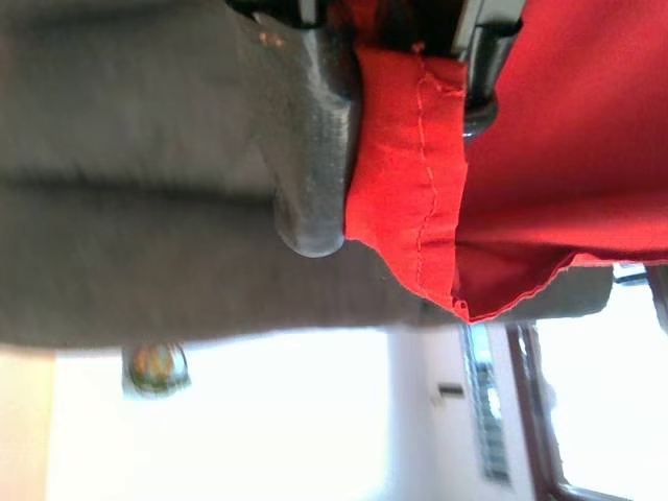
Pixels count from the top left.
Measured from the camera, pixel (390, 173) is 7 centimetres away.
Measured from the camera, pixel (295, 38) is 9 centimetres away.
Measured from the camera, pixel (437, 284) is 7 centimetres away.
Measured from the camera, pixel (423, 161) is 6 centimetres away.
